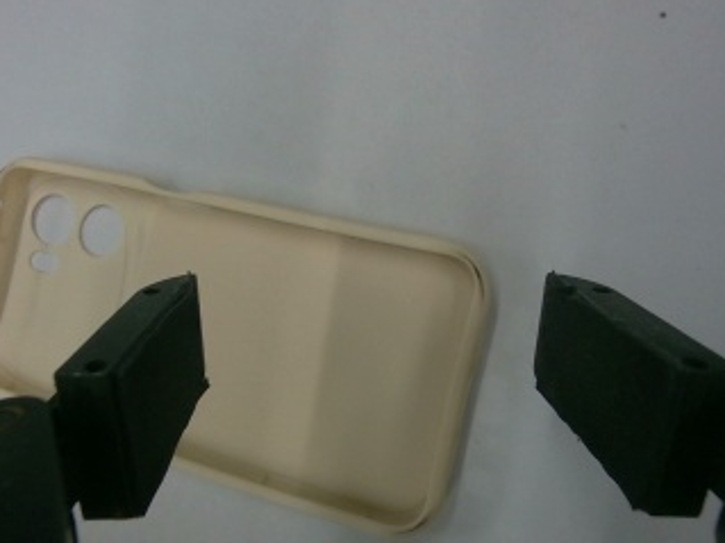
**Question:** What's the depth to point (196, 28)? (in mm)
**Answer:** 165

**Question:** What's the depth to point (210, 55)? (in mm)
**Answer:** 164

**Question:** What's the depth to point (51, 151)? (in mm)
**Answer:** 175

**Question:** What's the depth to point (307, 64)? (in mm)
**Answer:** 157

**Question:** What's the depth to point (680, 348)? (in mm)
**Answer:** 71

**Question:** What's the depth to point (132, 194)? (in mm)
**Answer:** 166

